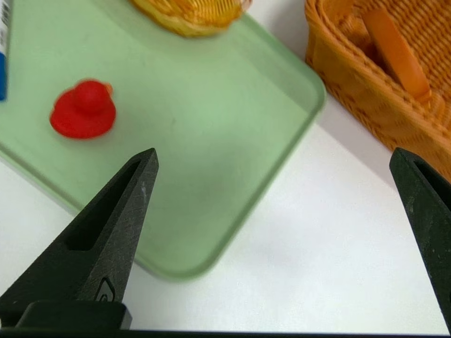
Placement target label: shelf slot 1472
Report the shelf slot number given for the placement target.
The placement target is shelf slot 1472.
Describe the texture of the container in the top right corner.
It has a woven, wicker-like texture.
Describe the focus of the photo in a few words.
Slightly soft and blurry.
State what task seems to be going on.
A gripper seems to be positioned to pick up or move small items around a tabletop.
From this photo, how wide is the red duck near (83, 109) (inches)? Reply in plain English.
The red duck near (83, 109) measures 1.9 inches across.
